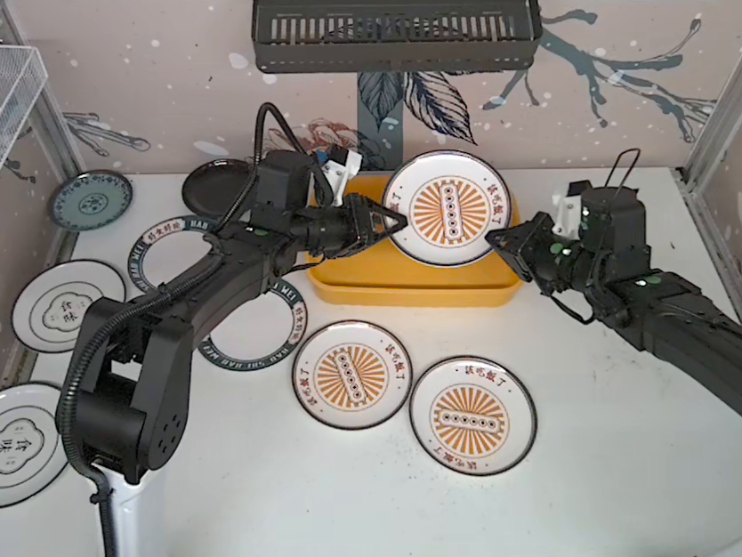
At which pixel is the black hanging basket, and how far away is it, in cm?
(326, 29), 107.5 cm
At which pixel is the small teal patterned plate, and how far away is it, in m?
(93, 197), 1.203 m
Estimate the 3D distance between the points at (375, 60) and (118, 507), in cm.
65.2
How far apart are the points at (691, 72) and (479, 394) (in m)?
0.653
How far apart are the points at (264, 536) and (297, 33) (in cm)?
69.0
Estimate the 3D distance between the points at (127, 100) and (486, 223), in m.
0.663
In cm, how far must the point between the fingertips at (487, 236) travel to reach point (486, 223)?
1.9
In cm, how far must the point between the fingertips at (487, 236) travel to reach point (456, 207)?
6.0
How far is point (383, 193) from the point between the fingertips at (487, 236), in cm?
15.4
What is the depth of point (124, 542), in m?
0.586
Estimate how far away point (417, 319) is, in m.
1.025
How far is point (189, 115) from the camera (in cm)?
116.0
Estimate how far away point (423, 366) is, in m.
0.963
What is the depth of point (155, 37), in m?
1.057
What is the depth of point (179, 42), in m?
1.059
